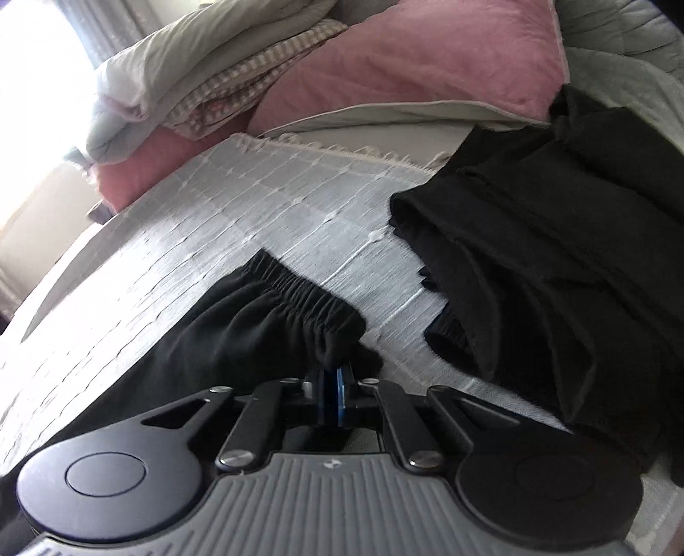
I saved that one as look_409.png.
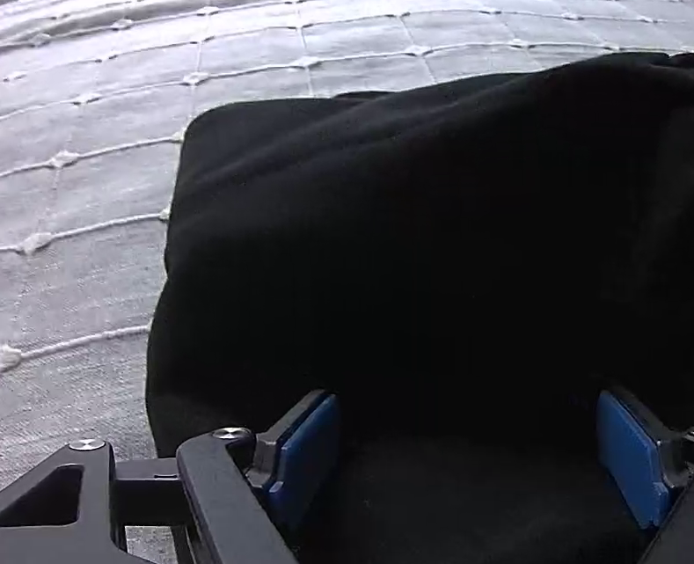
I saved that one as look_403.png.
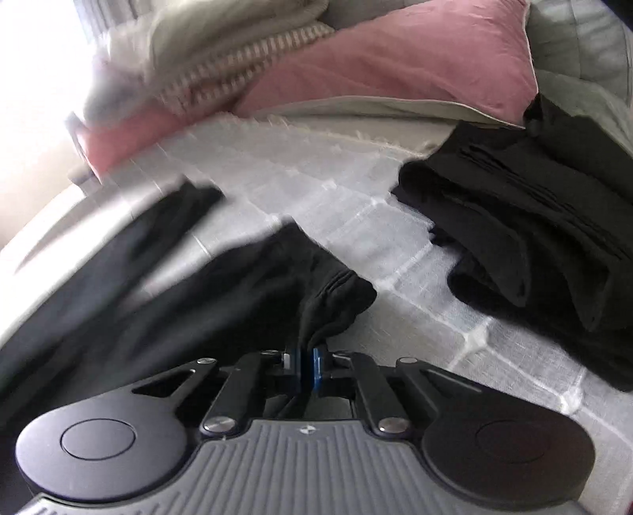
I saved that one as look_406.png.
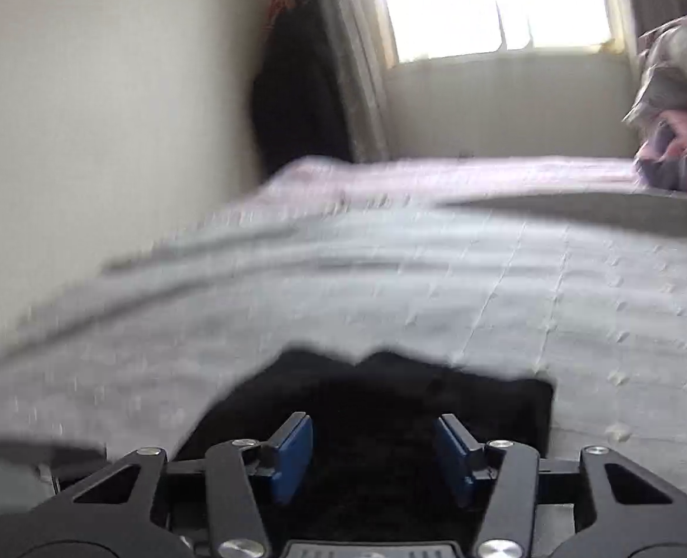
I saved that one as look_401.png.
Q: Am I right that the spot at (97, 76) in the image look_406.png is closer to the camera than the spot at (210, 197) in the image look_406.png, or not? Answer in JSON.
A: {"estimate": false}
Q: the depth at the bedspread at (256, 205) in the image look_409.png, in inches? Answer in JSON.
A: {"estimate_in": 17.0}
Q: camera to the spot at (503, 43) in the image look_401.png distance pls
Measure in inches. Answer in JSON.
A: {"estimate_in": 83.8}
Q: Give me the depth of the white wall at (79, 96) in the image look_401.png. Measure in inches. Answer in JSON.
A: {"estimate_in": 53.1}
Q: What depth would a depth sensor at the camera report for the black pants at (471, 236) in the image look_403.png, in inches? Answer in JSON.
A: {"estimate_in": 6.6}
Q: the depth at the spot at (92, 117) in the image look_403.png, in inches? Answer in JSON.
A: {"estimate_in": 14.3}
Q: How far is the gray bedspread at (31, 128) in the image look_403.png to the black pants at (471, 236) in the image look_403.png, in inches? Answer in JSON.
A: {"estimate_in": 12.1}
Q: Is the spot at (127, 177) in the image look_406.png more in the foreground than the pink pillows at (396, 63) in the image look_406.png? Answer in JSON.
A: {"estimate": false}
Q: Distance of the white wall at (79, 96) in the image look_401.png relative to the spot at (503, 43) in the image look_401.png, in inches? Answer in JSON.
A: {"estimate_in": 83.8}
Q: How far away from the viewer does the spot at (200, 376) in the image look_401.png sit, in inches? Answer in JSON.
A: {"estimate_in": 17.4}
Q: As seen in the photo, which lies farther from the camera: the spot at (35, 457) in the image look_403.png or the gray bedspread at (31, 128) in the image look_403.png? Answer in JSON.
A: {"estimate": "gray bedspread at (31, 128) in the image look_403.png"}
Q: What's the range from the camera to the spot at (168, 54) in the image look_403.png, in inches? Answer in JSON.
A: {"estimate_in": 16.9}
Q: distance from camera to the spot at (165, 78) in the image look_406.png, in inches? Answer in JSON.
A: {"estimate_in": 19.6}
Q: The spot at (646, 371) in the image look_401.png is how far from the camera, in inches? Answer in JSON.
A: {"estimate_in": 11.7}
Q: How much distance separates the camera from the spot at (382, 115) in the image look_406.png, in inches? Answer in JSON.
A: {"estimate_in": 15.7}
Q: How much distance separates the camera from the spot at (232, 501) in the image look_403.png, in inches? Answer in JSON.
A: {"estimate_in": 3.3}
